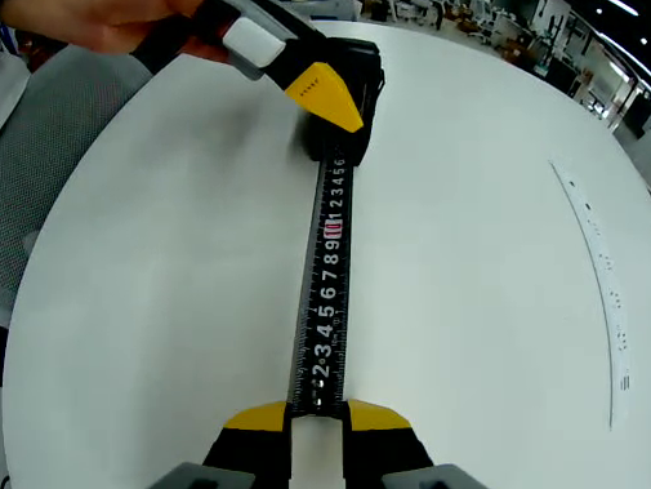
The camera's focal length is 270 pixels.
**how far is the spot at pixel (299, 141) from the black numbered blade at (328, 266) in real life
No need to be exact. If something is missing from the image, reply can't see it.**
12 centimeters

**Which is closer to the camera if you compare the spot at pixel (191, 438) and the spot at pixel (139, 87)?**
The spot at pixel (191, 438)

